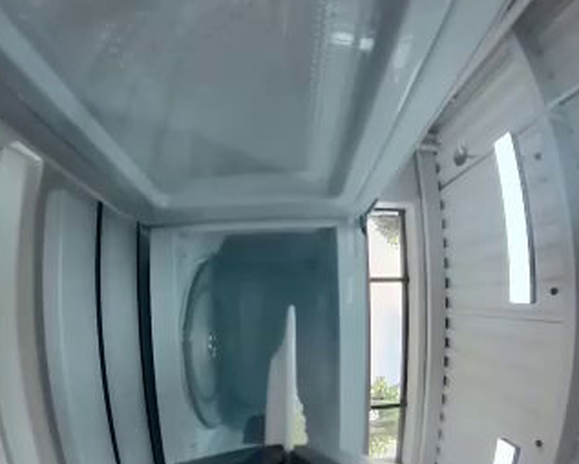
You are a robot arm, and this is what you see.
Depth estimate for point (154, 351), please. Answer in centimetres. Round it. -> Around 24 centimetres.
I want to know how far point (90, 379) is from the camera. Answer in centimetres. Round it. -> Around 18 centimetres.
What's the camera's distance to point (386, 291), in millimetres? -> Around 3191 millimetres.
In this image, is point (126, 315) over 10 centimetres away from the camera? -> Yes.
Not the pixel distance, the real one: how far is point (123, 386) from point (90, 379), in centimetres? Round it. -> Around 4 centimetres.
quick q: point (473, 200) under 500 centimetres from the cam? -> Yes.
